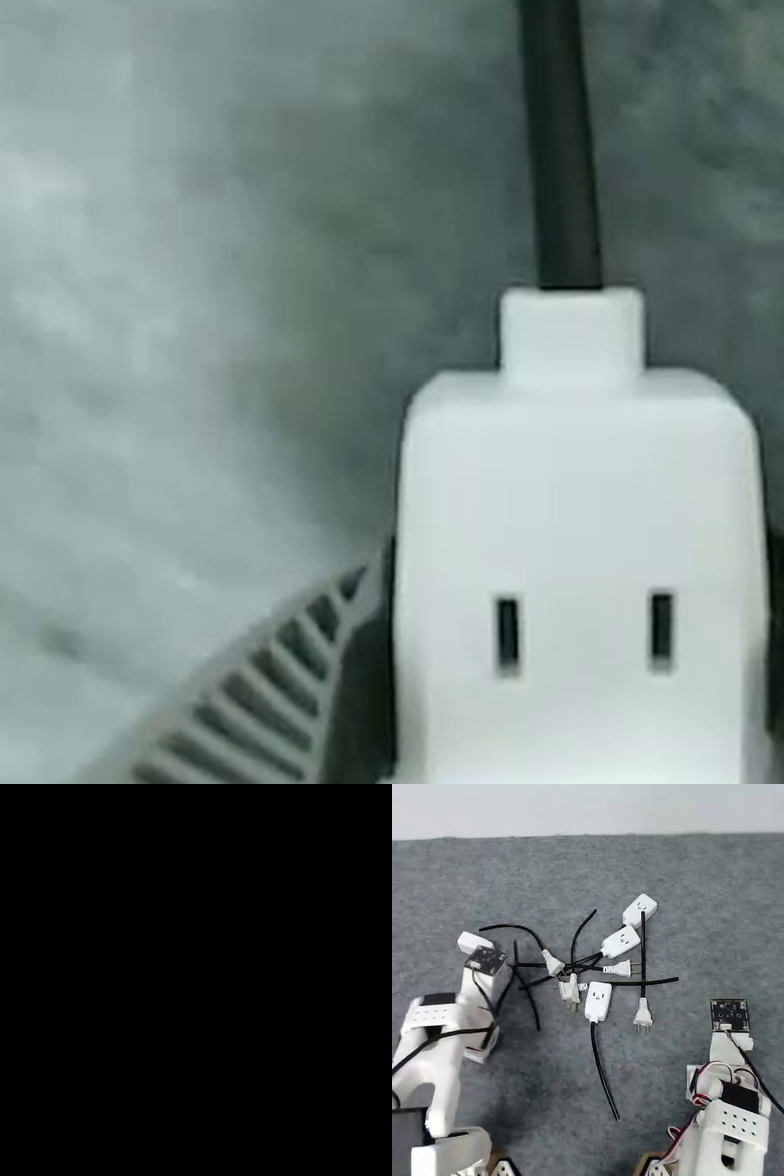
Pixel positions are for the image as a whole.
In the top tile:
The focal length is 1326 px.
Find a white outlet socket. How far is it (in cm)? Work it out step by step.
Location: (577, 679)
Edges: (396, 642), (767, 642)
Span in the image = 767 - 396 = 371 px
True span ~ 2.7 cm
Depth = focal length * true span / span in the image = 1326 * 2.7 / 371 = 9.7 cm
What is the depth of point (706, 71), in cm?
10.1
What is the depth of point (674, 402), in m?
0.095
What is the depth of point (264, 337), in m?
0.107
